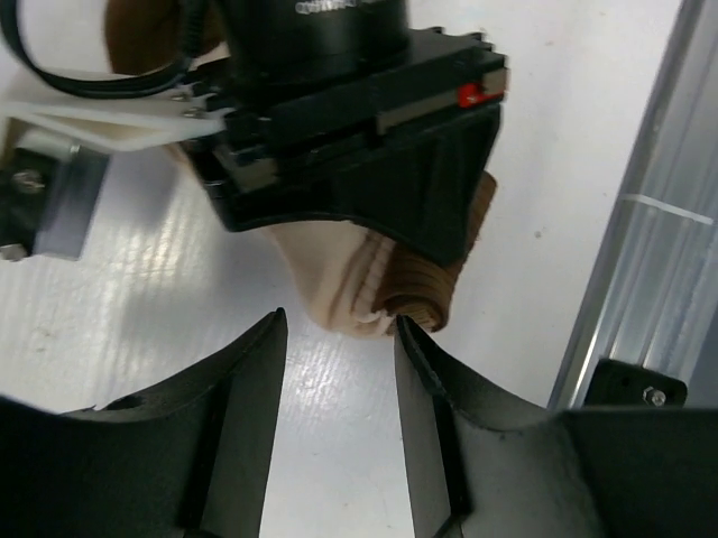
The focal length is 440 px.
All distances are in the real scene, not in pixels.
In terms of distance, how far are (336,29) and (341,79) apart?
0.012m

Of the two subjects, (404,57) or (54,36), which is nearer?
(404,57)

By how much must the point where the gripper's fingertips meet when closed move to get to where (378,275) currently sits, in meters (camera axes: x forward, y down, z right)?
(0.050, -0.016, 0.016)

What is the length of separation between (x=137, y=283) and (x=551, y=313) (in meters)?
0.227

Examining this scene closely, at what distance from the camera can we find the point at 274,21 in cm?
11.0

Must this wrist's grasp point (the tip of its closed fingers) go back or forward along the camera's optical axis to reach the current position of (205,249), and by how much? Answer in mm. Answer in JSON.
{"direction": "forward", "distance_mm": 57}

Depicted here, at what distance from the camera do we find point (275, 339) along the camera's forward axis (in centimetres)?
12.8

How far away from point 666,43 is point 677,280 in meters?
0.146

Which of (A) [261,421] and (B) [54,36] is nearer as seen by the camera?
(A) [261,421]

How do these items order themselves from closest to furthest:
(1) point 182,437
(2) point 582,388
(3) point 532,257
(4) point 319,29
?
(1) point 182,437, (4) point 319,29, (3) point 532,257, (2) point 582,388

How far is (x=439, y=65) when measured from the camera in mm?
122

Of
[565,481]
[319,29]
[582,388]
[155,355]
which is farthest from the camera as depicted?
[582,388]

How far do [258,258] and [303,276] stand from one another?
0.082 feet

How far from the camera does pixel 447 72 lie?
0.407 feet

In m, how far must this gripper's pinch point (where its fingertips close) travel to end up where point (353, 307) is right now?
0.054

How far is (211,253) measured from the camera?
20.7cm

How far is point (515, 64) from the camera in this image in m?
0.236

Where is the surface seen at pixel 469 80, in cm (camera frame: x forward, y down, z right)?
(12.9, -5.7, 3.3)

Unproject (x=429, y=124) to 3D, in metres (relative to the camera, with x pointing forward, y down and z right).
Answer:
(0.134, -0.045, 0.022)

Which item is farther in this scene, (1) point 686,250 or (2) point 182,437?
(1) point 686,250

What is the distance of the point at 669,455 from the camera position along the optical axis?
31 millimetres

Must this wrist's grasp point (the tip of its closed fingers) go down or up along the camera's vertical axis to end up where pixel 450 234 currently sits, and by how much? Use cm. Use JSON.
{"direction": "up", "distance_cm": 3.3}

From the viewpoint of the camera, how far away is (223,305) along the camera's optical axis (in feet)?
0.694

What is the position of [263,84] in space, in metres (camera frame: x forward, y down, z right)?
(0.118, -0.050, -0.025)

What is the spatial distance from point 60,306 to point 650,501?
8.75 inches

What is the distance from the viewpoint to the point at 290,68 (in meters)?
0.116

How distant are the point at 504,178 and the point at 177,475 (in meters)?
0.225
